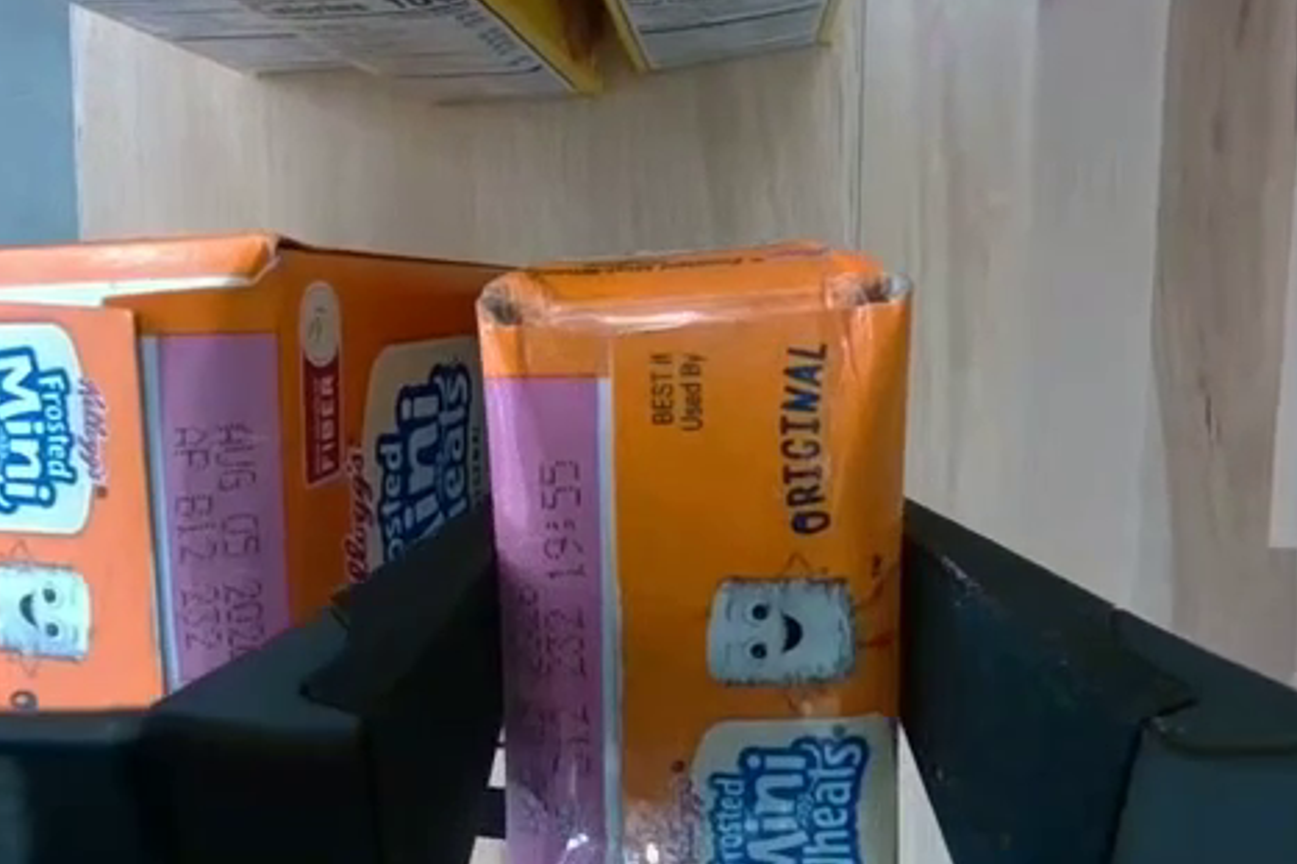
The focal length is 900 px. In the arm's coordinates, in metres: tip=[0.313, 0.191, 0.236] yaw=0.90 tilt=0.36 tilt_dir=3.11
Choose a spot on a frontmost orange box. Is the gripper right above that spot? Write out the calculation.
Frontmost orange box: at (698, 512)
Where the gripper would land: (706, 536)
Offset right in the image ≈ 0.002 m
Offset up in the image ≈ 0.008 m
Image right, in the arm's axes = (cos(yaw), sin(yaw)) = (cos(0.90), sin(0.90)) = (0.622, 0.783)
Image up, in the arm's axes = (-sin(yaw), cos(yaw)) = (-0.783, 0.622)
Move = offset right * image right + offset up * image up = 0.002 * (0.622, 0.783) + 0.008 * (-0.783, 0.622) = (-0.005, 0.007) m
Goal = tip + move = (0.313, 0.191) + (-0.005, 0.007) = (0.308, 0.198) m
Distance to move = sqrt((-0.005)^2 + 0.007^2) = 0.009 m
Lined up (within 0.02 m)? 0.009 < 0.02, so yes
